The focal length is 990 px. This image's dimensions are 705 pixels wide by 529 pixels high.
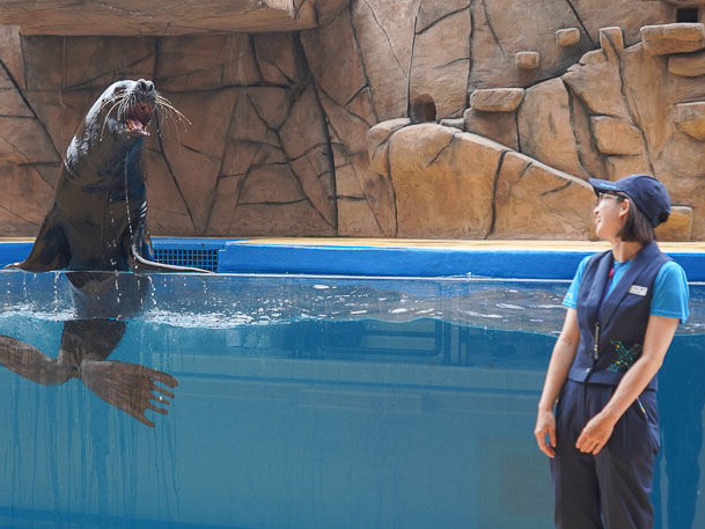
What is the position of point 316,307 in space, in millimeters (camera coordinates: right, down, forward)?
(-132, 157, 3646)

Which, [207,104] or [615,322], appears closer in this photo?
[615,322]

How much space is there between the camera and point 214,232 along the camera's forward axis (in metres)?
9.86

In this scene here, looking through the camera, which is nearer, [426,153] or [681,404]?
[681,404]

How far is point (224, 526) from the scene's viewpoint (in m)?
3.42

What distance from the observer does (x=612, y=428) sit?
7.50 ft

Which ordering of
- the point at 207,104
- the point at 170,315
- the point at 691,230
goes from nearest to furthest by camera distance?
the point at 170,315 < the point at 691,230 < the point at 207,104

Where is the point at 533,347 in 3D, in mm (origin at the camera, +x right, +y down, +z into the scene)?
(590, 272, 3292)

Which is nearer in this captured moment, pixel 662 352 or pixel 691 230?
pixel 662 352

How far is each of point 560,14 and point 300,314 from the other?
18.9 feet

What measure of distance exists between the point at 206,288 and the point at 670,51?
5.39m

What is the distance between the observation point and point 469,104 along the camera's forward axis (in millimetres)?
8682

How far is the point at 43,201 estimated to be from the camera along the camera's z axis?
32.1 ft

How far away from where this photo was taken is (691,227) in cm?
804

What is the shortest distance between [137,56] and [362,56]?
90.7 inches

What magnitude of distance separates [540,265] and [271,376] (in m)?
3.04

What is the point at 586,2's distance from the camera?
8412 millimetres

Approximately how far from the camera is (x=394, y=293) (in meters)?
3.64

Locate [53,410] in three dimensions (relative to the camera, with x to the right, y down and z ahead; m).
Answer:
(-1.08, 0.53, 3.57)

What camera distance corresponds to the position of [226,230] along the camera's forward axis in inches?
388

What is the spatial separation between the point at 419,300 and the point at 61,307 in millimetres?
1458

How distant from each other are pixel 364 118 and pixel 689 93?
2.81 m

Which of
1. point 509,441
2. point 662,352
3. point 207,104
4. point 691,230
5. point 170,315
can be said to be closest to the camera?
point 662,352
